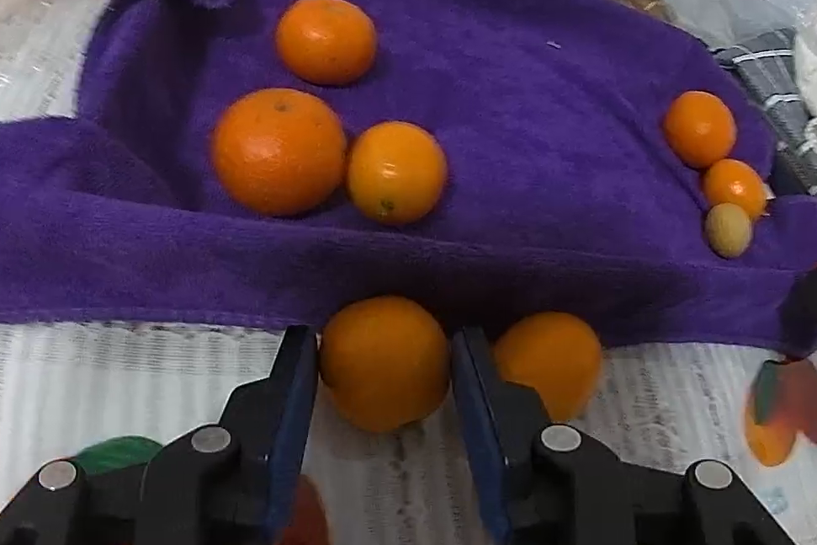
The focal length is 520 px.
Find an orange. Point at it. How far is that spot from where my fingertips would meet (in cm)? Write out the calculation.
Where the fingertips would meet: pixel (385, 344), depth ≈ 13.1 cm
Orange: pixel (281, 140), depth ≈ 14.3 cm
Forward = object depth - fingertip depth = 14.3 - 13.1 = 1.2 cm
Right of the fingertips ≈ -2.9 cm
Down from the fingertips ≈ -5.4 cm
Distance = sqrt(forward^2 + right^2 + down^2) = sqrt(1.2^2 + (-2.9)^2 + (-5.4)^2) = 6.2 cm
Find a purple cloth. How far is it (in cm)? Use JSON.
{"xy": [543, 87], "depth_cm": 25.1}
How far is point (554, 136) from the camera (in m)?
0.23
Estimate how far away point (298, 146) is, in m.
0.14
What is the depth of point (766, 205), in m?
0.23
